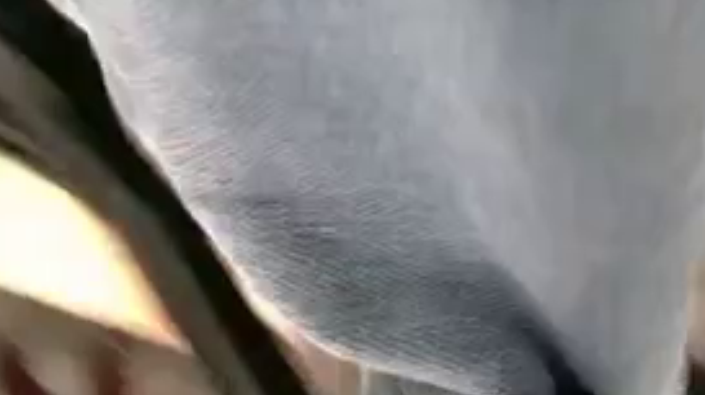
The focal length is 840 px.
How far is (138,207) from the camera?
0.846ft

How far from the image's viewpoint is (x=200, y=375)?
0.26 m

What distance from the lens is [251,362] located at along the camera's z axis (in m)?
0.26

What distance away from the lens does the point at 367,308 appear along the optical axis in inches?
4.52

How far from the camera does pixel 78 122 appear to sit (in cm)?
25.7
